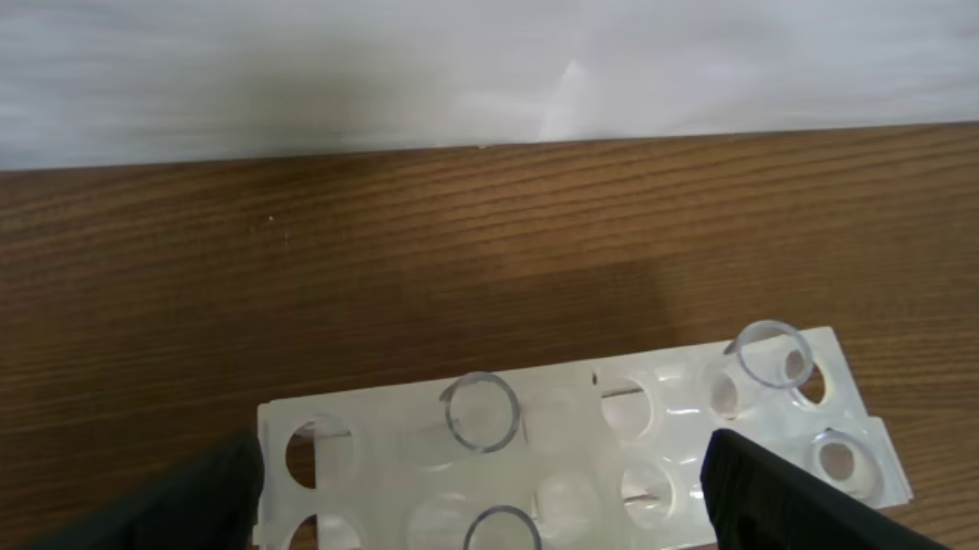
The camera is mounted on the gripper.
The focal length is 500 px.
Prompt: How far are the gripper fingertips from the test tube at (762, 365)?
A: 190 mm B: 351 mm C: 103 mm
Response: C

